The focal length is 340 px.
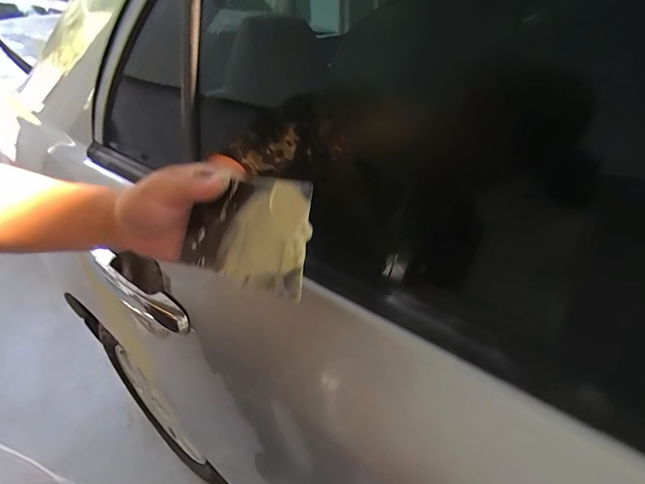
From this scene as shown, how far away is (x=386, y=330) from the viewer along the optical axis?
274mm

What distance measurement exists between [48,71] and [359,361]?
3.461 ft

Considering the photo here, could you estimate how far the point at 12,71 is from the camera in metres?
1.02

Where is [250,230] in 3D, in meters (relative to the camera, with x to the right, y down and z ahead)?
(-0.051, -0.008, 0.243)

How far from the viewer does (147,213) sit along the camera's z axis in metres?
0.26

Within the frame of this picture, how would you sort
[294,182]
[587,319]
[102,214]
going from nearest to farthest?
[294,182]
[102,214]
[587,319]

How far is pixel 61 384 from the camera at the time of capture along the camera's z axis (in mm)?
1360

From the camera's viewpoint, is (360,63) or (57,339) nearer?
(360,63)

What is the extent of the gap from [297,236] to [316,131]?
1.176 ft

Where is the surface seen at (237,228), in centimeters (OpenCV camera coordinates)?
(-6.2, -1.0, 25.0)

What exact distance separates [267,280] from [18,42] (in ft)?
3.76

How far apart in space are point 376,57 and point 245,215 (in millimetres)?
183

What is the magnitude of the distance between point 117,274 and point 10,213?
0.432ft

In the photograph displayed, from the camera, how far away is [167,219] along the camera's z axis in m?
0.27

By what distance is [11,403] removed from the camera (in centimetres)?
128.5

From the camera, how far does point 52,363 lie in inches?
56.32

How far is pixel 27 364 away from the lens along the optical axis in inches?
56.10

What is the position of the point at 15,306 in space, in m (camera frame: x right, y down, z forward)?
(-1.451, 0.307, 1.628)

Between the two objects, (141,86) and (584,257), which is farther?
(141,86)

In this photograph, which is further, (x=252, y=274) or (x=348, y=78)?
(x=348, y=78)

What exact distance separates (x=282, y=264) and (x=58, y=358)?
67.31 inches

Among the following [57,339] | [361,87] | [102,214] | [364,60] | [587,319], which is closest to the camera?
[102,214]

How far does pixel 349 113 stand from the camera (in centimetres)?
44.9
